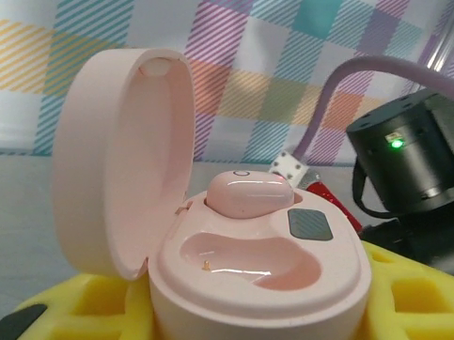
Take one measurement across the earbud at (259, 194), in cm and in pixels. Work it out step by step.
Real size: about 2.0 cm
Edge pixels: (207, 194), (293, 194)
Size in pixels = 293 - 207 = 86 px
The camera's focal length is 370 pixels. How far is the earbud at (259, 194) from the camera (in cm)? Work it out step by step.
Distance = focal length * real size / size in pixels = 370 * 2.0 / 86 = 8.6 cm
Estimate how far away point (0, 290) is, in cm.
30.7
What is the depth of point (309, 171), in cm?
64.1
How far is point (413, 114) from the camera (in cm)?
21.1
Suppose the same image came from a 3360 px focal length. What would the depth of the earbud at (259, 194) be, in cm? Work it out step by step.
Distance = focal length * real size / size in pixels = 3360 * 2.0 / 86 = 78.1 cm
